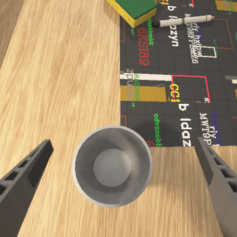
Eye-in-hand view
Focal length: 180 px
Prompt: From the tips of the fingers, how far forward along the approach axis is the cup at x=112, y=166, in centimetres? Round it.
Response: 8

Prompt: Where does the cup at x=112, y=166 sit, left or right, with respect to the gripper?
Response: left

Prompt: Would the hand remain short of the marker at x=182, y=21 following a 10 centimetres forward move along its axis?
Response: Yes

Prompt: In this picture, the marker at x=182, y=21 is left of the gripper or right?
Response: right

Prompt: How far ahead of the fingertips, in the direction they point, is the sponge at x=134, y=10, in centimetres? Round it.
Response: 29

